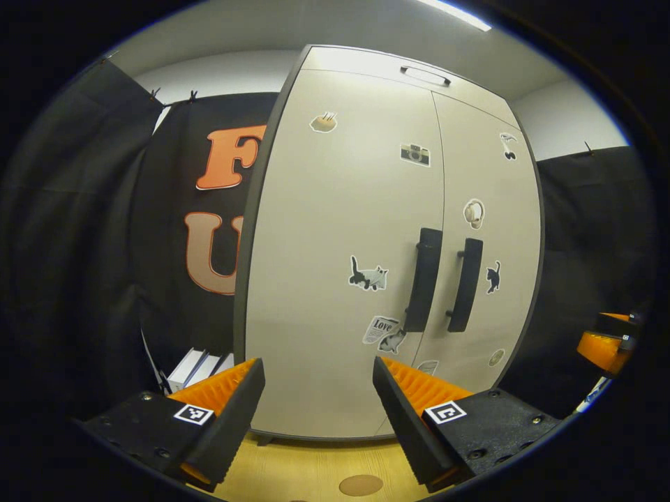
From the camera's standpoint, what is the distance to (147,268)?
64.0 cm

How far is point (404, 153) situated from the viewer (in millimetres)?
327

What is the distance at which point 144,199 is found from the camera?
24.63 inches

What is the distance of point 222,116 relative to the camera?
29.20 inches

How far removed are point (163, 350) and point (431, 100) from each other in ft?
4.279

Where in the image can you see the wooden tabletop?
[308,470]

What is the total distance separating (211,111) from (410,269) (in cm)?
111.9

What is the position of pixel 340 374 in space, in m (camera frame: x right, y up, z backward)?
(0.012, -0.231, -0.316)

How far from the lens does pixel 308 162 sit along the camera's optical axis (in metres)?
0.310

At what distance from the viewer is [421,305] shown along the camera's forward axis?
11.58 inches

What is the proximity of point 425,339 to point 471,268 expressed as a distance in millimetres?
150

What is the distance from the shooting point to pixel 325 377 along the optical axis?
314 millimetres

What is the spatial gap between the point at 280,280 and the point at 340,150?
0.242 metres

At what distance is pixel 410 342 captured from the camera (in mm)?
324

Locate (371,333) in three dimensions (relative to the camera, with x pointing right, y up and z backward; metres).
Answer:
(0.058, -0.144, -0.320)

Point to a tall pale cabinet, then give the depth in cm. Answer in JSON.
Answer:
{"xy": [357, 265], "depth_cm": 31.8}

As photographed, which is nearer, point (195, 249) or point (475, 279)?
point (475, 279)

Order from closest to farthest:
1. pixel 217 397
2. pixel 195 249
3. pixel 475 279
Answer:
pixel 217 397, pixel 475 279, pixel 195 249

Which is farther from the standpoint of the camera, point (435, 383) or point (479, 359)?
point (479, 359)
